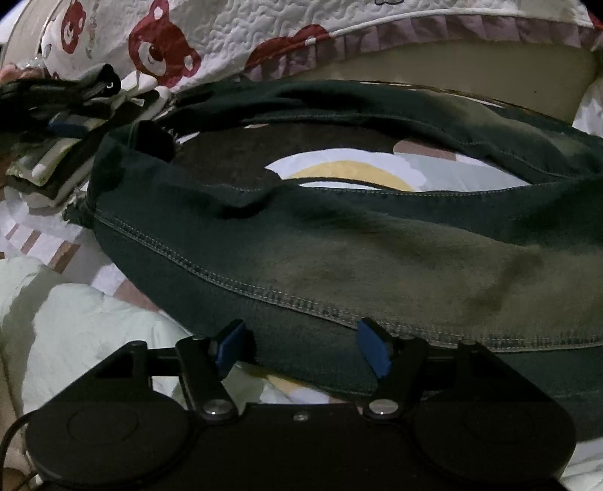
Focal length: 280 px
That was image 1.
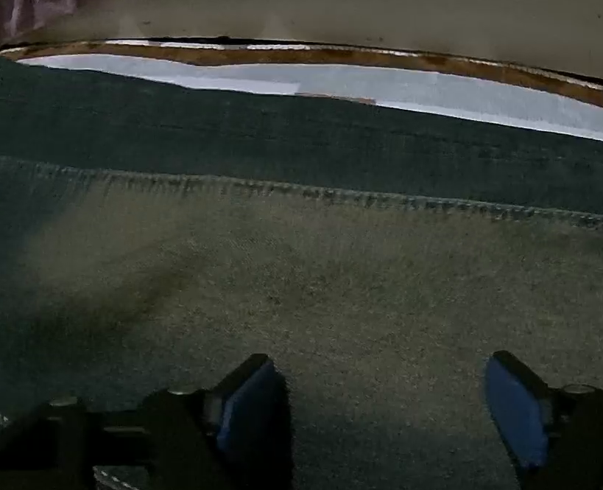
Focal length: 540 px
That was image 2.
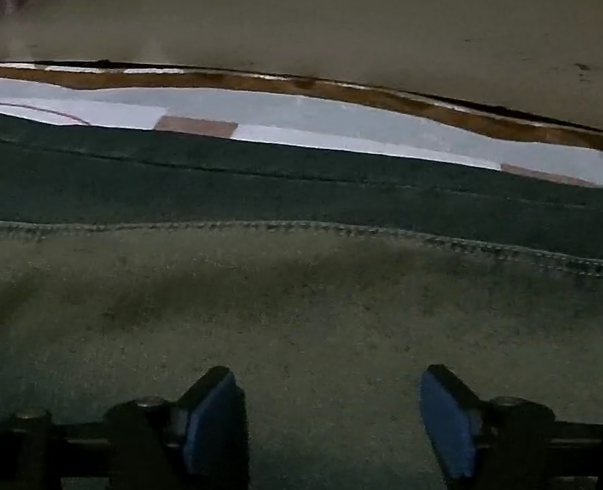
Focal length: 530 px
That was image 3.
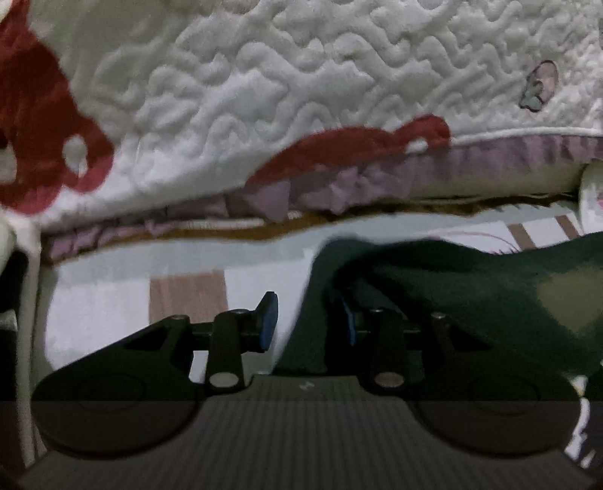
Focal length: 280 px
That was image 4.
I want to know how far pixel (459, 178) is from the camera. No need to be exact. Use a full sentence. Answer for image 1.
As far as I can tell, pixel (459, 178) is 228 millimetres from the camera.
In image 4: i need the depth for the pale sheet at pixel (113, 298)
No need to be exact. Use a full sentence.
The image puts the pale sheet at pixel (113, 298) at a depth of 198 millimetres.
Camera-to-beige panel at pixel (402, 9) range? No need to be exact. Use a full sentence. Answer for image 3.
The distance from the camera to the beige panel at pixel (402, 9) is 257 millimetres.
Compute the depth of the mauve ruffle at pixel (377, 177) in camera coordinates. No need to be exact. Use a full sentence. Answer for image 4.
From where the picture was taken, the mauve ruffle at pixel (377, 177) is about 243 millimetres away.
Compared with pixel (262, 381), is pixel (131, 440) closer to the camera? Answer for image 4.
yes
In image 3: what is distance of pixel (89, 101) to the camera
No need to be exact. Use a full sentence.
From the lens, pixel (89, 101) is about 297 millimetres away.
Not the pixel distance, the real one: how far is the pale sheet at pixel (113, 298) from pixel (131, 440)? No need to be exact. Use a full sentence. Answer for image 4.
The direct distance between the pale sheet at pixel (113, 298) and pixel (131, 440) works out to 207 millimetres.
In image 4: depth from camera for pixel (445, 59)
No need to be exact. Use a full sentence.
The depth at pixel (445, 59) is 153 millimetres.
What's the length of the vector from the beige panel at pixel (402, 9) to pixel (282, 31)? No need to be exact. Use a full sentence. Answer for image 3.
Measured point to point, the beige panel at pixel (402, 9) and pixel (282, 31) are 66 millimetres apart.
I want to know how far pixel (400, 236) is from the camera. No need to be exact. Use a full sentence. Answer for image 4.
From the lens, pixel (400, 236) is about 270 millimetres away.
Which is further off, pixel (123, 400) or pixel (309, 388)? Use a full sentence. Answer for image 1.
Comparing pixel (123, 400) with pixel (309, 388), the object at greater depth is pixel (309, 388).
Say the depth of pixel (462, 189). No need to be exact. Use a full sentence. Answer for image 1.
In camera coordinates, pixel (462, 189) has a depth of 219 millimetres.
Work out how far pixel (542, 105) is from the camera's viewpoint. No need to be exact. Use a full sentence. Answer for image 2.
The range from the camera to pixel (542, 105) is 255 millimetres.
